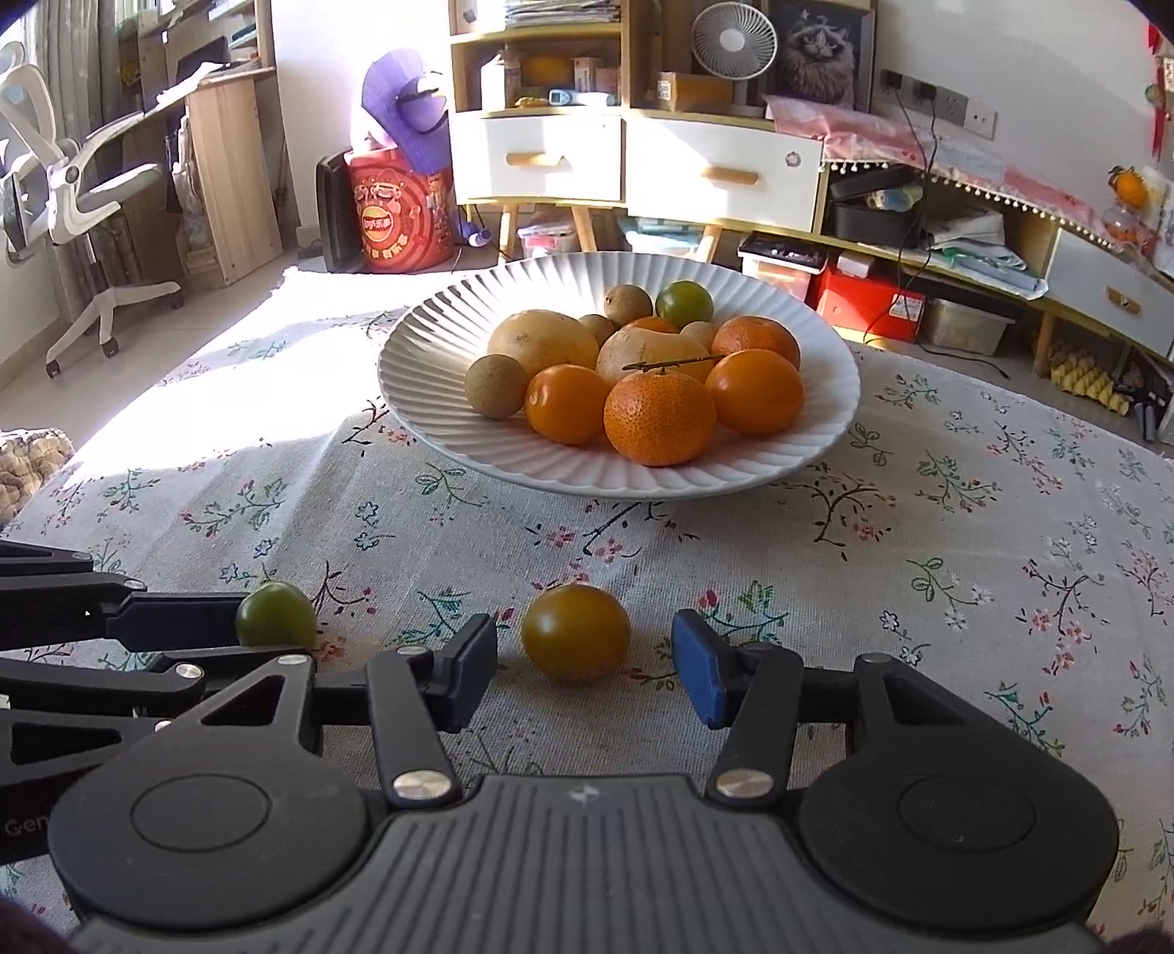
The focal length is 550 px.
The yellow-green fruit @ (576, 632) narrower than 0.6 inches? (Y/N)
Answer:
N.
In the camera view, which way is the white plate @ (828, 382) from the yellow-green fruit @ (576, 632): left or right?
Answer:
Right.
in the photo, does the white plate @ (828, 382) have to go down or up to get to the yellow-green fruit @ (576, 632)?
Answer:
Down.
